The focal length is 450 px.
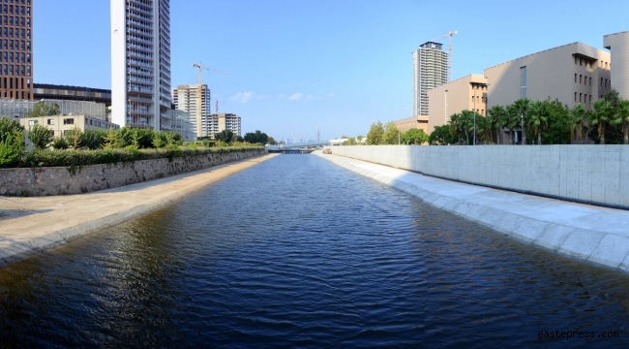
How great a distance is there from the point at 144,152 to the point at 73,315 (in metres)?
28.8

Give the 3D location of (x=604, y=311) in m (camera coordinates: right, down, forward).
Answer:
(5.40, 2.55, 8.44)

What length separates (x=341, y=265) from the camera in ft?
38.4

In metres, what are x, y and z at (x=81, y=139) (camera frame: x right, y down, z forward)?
(-16.31, -2.47, 31.70)

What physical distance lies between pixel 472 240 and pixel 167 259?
31.0 ft

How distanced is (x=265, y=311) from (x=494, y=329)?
4043mm

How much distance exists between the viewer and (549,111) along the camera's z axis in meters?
72.2

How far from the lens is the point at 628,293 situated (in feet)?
30.8

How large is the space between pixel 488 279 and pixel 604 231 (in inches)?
202

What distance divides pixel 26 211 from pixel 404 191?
22.0 m

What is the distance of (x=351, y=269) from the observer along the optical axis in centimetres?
1136

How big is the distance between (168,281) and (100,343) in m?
3.23

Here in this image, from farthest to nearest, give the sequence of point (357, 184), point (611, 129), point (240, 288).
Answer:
1. point (611, 129)
2. point (357, 184)
3. point (240, 288)

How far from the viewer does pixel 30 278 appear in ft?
33.9

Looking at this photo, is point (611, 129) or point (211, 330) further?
point (611, 129)

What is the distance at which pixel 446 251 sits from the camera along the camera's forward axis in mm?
13328

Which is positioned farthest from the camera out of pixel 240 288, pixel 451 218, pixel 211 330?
pixel 451 218

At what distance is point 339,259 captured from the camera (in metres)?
12.3

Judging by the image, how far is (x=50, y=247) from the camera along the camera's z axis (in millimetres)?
13266

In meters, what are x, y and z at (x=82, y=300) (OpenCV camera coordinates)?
(-4.59, 2.48, 8.95)

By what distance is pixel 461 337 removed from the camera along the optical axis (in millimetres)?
7293

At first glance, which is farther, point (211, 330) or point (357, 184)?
point (357, 184)
